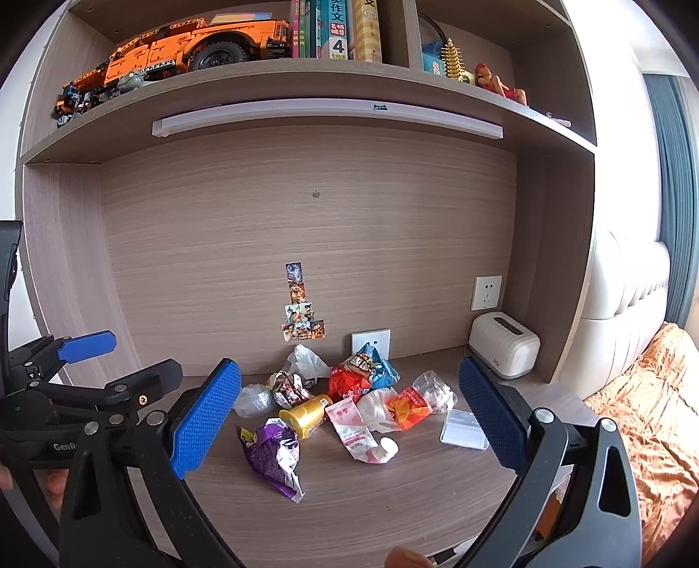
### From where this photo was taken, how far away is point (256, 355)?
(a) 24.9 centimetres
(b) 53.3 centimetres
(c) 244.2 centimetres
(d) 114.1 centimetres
b

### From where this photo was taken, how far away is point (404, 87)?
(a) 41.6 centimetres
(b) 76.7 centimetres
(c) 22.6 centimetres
c

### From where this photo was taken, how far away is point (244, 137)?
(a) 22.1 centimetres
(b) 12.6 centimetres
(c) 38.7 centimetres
c

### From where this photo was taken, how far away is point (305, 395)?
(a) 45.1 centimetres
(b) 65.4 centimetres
a

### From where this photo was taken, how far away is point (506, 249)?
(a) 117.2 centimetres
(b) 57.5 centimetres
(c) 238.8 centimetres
b

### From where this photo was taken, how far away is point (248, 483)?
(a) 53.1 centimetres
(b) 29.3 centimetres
b

